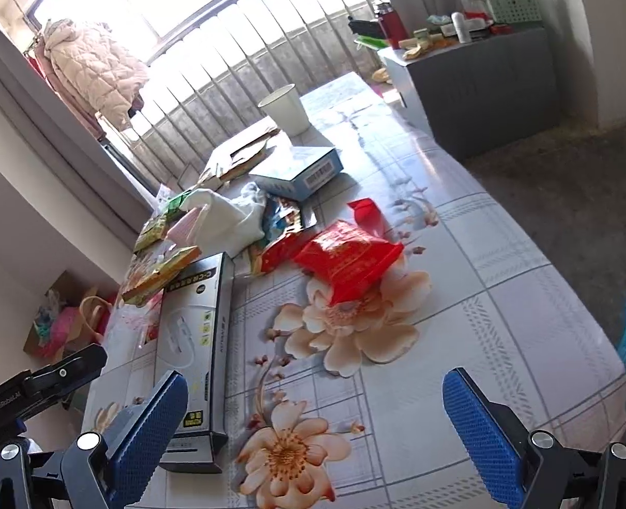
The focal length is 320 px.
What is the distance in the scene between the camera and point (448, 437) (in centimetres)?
14.0

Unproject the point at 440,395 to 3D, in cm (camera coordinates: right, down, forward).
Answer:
(7.3, 7.9, 15.8)

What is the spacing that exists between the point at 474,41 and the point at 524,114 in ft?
1.046

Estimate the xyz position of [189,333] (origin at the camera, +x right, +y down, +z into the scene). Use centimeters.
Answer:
(-11.1, 6.9, 26.3)

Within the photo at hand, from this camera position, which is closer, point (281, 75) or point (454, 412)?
point (454, 412)

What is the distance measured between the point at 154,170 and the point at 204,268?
2.391 m

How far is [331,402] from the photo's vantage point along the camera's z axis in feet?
0.632

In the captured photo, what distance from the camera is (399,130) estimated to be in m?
0.380

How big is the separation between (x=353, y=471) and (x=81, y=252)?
1334mm

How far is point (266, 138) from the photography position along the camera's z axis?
585 millimetres

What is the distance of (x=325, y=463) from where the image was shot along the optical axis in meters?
0.164

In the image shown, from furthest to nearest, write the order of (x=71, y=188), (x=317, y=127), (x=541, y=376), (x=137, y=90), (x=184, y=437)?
1. (x=137, y=90)
2. (x=71, y=188)
3. (x=317, y=127)
4. (x=184, y=437)
5. (x=541, y=376)

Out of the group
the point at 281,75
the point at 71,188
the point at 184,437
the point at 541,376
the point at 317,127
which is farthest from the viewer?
the point at 281,75

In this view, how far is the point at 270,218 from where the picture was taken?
38.4cm

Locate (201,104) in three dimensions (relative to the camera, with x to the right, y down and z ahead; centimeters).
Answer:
(-78.3, -108.5, 198.7)

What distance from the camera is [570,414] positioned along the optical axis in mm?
110

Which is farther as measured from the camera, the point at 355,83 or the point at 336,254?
the point at 355,83

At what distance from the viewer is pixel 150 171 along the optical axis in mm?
2256

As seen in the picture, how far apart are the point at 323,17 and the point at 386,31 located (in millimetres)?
1056

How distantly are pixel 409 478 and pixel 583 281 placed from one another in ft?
2.287

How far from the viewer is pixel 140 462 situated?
64 mm

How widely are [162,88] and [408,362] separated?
7.794 feet

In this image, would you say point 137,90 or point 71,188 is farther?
point 137,90
